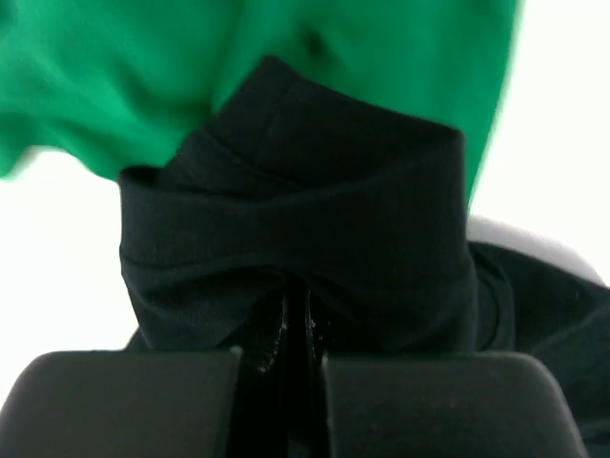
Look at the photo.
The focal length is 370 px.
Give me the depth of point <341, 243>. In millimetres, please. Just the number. 123
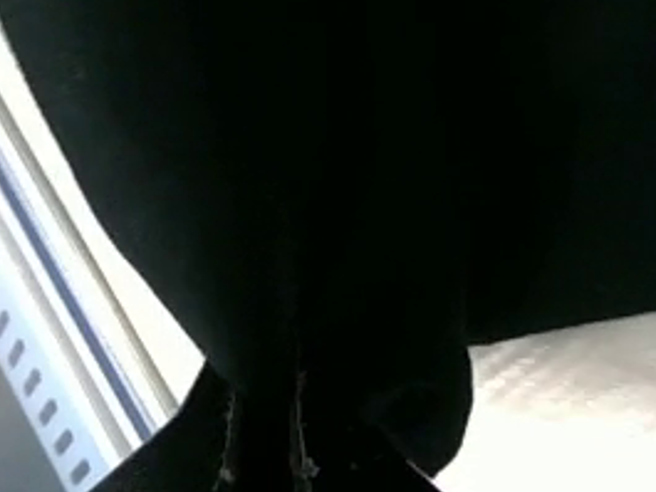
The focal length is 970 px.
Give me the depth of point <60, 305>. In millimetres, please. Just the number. 280
